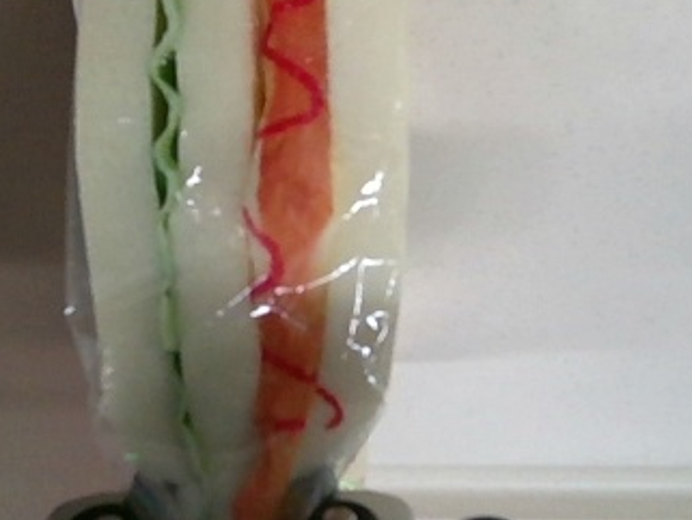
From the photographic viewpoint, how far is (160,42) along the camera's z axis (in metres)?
0.128

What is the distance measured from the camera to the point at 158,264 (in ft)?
0.425

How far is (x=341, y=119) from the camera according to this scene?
126mm

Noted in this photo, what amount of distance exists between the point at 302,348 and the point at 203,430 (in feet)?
0.066

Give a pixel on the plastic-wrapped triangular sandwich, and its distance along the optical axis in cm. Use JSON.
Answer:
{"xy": [244, 199], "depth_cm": 12.6}

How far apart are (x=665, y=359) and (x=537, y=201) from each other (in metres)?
0.077

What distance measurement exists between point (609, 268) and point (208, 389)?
12.3 centimetres

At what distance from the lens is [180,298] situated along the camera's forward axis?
129 mm

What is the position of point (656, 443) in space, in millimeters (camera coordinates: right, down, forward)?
(100, 58, 274)

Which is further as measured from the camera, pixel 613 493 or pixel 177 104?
pixel 613 493

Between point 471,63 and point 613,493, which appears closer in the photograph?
point 471,63

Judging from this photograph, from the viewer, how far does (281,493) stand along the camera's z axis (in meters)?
0.130

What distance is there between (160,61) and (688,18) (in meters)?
0.104

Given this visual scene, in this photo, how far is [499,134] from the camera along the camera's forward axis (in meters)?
0.181

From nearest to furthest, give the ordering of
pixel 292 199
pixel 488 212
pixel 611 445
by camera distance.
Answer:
1. pixel 292 199
2. pixel 488 212
3. pixel 611 445

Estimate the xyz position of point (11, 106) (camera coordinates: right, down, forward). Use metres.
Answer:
(-0.073, -0.034, 0.180)

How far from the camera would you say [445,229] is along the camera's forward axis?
0.662 ft

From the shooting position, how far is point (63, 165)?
0.191 metres
